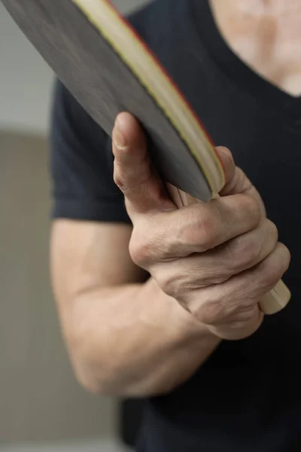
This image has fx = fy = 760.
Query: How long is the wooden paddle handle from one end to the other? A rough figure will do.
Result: 10cm
